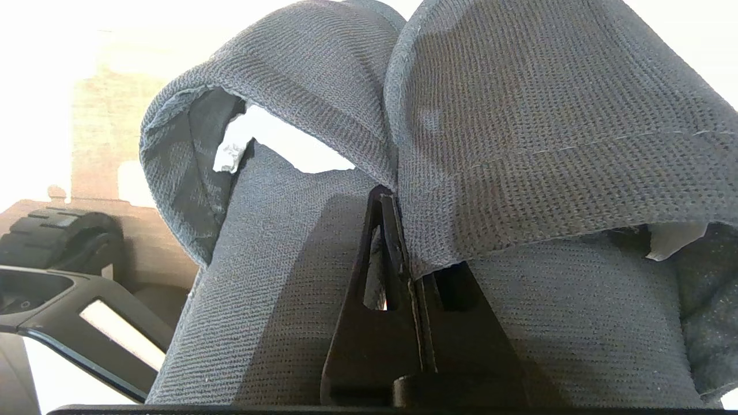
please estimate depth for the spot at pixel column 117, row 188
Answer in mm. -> Looks like 454 mm.
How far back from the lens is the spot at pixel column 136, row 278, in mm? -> It's roughly 490 mm from the lens.
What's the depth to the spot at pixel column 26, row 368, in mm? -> Somewhere near 243 mm.
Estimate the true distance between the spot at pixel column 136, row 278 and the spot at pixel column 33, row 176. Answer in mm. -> Close to 171 mm.
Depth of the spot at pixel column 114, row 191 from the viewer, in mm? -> Roughly 455 mm.
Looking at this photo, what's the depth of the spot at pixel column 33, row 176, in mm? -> Roughly 448 mm from the viewpoint.
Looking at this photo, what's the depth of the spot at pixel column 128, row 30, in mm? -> About 403 mm from the camera.
